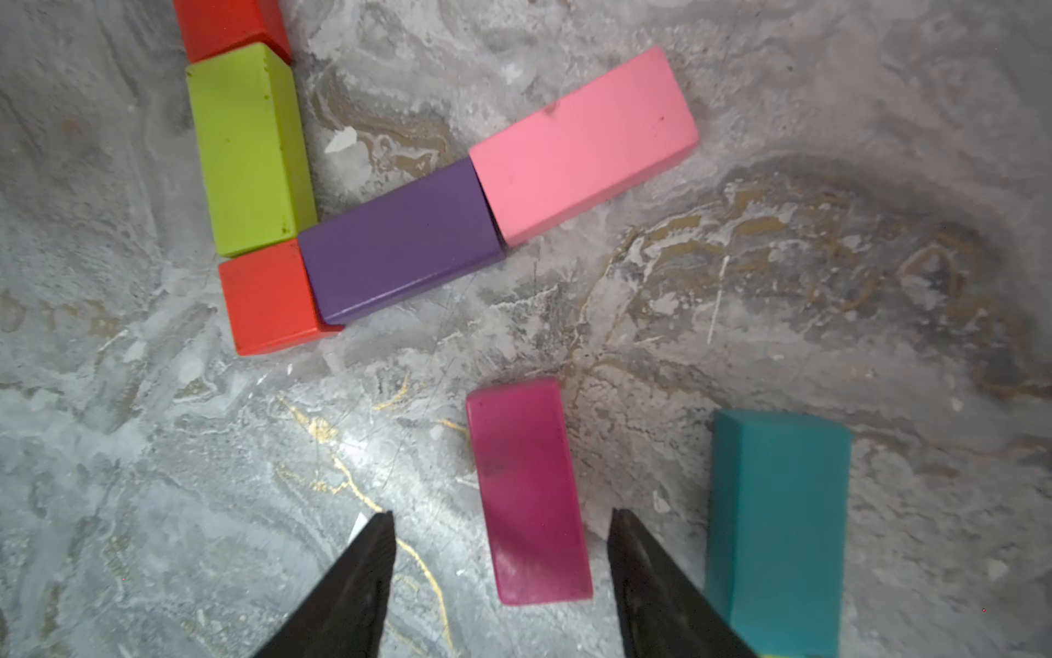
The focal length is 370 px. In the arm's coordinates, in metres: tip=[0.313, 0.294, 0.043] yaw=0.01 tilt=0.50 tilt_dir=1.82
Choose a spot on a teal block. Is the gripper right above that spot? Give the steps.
Teal block: at (779, 455)
Going straight down, the gripper lands at: (513, 512)
Offset right in the image ≈ 0.072 m
Offset up in the image ≈ 0.018 m
Image right, in the arm's axes = (cos(yaw), sin(yaw)) = (cos(0.01), sin(0.01)) = (1.000, 0.010)
Image up, in the arm's axes = (-sin(yaw), cos(yaw)) = (-0.010, 1.000)
Move = offset right × image right + offset up × image up = 0.072 × (1.000, 0.010) + 0.018 × (-0.010, 1.000) = (0.072, 0.019) m
Goal = tip + move = (0.313, 0.294) + (0.072, 0.019) = (0.385, 0.313) m
Length of the move = √(0.072² + 0.019²) = 0.074 m
Lined up (within 0.02 m)? 0.074 ≥ 0.02, so no
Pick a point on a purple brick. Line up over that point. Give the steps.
Purple brick: at (414, 238)
Going straight down, the gripper lands at: (513, 512)
Offset right in the image ≈ -0.031 m
Offset up in the image ≈ 0.075 m
Image right, in the arm's axes = (cos(yaw), sin(yaw)) = (cos(0.01), sin(0.01)) = (1.000, 0.010)
Image up, in the arm's axes = (-sin(yaw), cos(yaw)) = (-0.010, 1.000)
Move = offset right × image right + offset up × image up = -0.031 × (1.000, 0.010) + 0.075 × (-0.010, 1.000) = (-0.032, 0.075) m
Goal = tip + move = (0.313, 0.294) + (-0.032, 0.075) = (0.281, 0.369) m
Length of the move = √((-0.032)² + 0.075²) = 0.082 m
Lined up before moving (within 0.02 m)? 0.082 ≥ 0.02, so no
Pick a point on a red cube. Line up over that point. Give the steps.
Red cube: at (275, 321)
Going straight down, the gripper lands at: (513, 512)
Offset right in the image ≈ -0.076 m
Offset up in the image ≈ 0.052 m
Image right, in the arm's axes = (cos(yaw), sin(yaw)) = (cos(0.01), sin(0.01)) = (1.000, 0.010)
Image up, in the arm's axes = (-sin(yaw), cos(yaw)) = (-0.010, 1.000)
Move = offset right × image right + offset up × image up = -0.076 × (1.000, 0.010) + 0.052 × (-0.010, 1.000) = (-0.077, 0.051) m
Goal = tip + move = (0.313, 0.294) + (-0.077, 0.051) = (0.236, 0.345) m
Length of the move = √((-0.077)² + 0.051²) = 0.092 m
Lined up before moving (within 0.02 m)? 0.092 ≥ 0.02, so no
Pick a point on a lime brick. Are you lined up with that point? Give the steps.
Lime brick: at (243, 85)
Going straight down, the gripper lands at: (513, 512)
Offset right in the image ≈ -0.088 m
Offset up in the image ≈ 0.122 m
Image right, in the arm's axes = (cos(yaw), sin(yaw)) = (cos(0.01), sin(0.01)) = (1.000, 0.010)
Image up, in the arm's axes = (-sin(yaw), cos(yaw)) = (-0.010, 1.000)
Move = offset right × image right + offset up × image up = -0.088 × (1.000, 0.010) + 0.122 × (-0.010, 1.000) = (-0.089, 0.121) m
Goal = tip + move = (0.313, 0.294) + (-0.089, 0.121) = (0.224, 0.415) m
Length of the move = √((-0.089)² + 0.121²) = 0.150 m
Lined up (within 0.02 m)? 0.150 ≥ 0.02, so no
